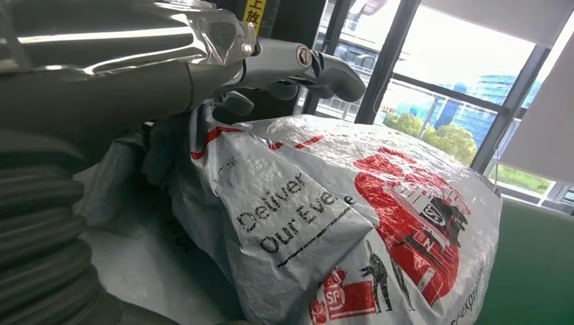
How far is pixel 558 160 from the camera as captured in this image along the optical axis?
2.20 meters

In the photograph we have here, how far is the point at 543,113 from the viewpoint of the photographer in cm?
214.0

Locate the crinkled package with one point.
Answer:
(352,223)

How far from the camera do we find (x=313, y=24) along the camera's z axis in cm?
34.5

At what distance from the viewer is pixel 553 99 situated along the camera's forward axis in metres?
2.10

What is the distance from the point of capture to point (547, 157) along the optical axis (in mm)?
2211

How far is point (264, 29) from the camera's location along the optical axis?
355mm
